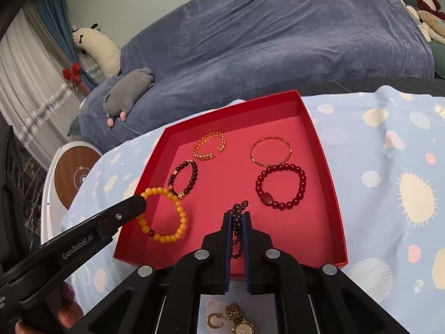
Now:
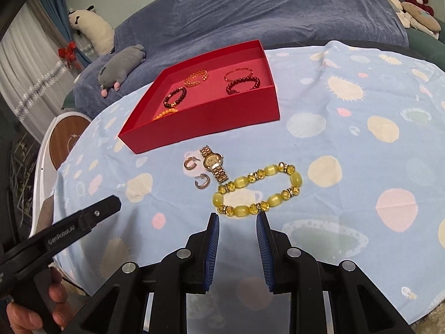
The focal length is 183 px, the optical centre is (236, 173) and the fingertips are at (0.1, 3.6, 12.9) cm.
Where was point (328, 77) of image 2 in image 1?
[400, 177]
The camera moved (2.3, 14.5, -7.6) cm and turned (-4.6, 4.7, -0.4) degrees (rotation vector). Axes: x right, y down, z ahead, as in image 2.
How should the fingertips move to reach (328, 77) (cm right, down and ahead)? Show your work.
Match in image 1: (400, 177)
Lens distortion: too large to triangulate
Estimated depth ≈ 23.3 cm
Right of the camera ≈ 14.5 cm
Down from the camera ≈ -15.2 cm
Offset = (right, down, depth) - fingertips = (14.5, -15.2, 23.3) - (0.1, 3.6, 12.9) = (14.4, -18.8, 10.4) cm
Between the fingers? no
